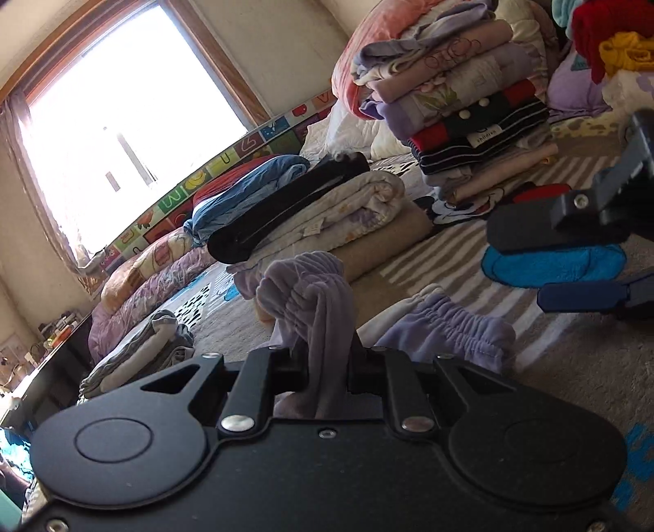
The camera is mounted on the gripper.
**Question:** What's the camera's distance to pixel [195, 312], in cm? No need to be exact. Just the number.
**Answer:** 67

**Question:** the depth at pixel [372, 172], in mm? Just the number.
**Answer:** 338

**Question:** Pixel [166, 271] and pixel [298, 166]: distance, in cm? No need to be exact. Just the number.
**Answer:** 71

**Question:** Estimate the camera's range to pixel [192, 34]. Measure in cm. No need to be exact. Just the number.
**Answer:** 132

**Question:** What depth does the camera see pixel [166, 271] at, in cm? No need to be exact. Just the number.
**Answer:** 117

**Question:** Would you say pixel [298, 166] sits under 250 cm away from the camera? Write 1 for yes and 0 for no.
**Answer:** 1

